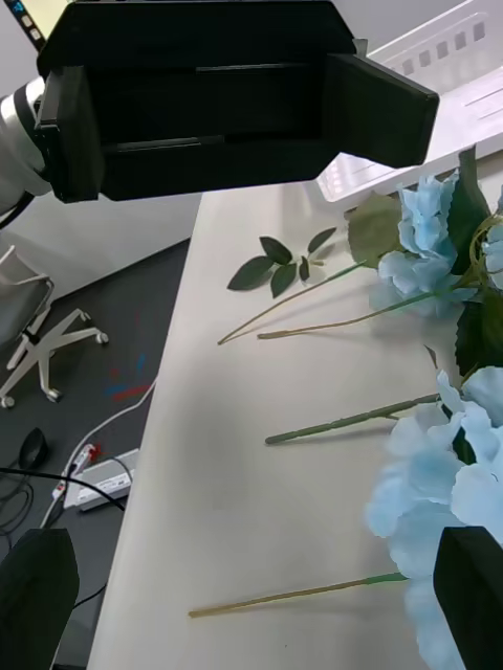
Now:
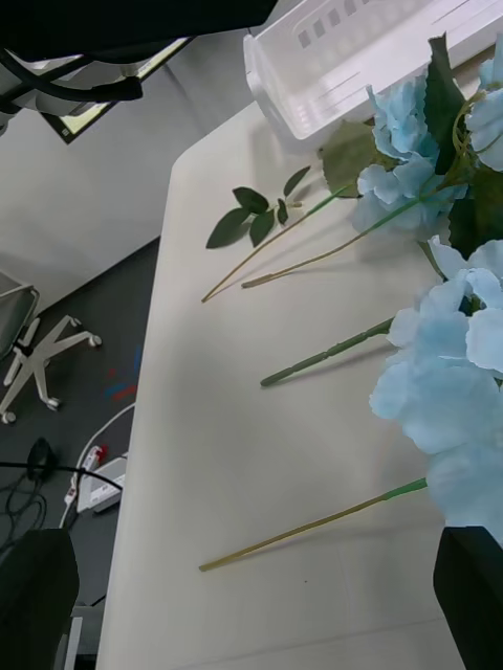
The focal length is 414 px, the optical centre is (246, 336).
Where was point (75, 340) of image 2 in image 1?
[83, 335]
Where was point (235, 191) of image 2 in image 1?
[261, 238]
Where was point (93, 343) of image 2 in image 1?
[100, 340]
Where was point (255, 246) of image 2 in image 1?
[274, 297]
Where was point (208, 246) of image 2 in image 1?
[229, 287]
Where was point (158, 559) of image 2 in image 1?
[151, 597]
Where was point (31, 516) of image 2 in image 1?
[18, 505]
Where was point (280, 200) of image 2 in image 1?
[303, 257]
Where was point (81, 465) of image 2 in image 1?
[73, 461]
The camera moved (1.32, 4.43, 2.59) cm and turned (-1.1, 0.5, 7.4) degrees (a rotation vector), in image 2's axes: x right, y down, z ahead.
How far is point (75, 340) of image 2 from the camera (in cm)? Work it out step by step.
Same point in image 1: (83, 335)
Lens distortion: small
Without the rotation = (83, 335) rotated by (1.1, -0.5, -7.4) degrees = (80, 348)
Parallax in y = 348 - 340 = 8 px, too small to triangulate
Depth by eye ≈ 224.0 cm
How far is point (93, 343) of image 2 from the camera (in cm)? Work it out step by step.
Same point in image 1: (100, 340)
Lens distortion: small
Without the rotation = (100, 340) rotated by (1.1, -0.5, -7.4) degrees = (97, 351)
Parallax in y = 351 - 343 = 8 px, too small to triangulate
Depth by eye ≈ 224.4 cm
